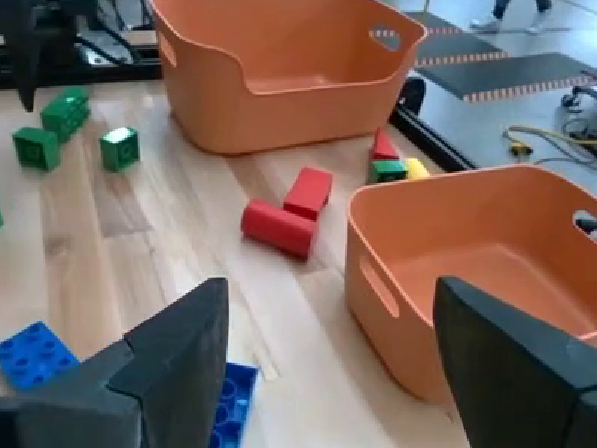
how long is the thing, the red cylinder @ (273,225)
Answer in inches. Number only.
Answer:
2.4
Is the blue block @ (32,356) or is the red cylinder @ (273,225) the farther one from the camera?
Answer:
red cylinder
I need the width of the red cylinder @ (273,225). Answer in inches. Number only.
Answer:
1.2
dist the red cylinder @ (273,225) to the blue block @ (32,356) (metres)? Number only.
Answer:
0.194
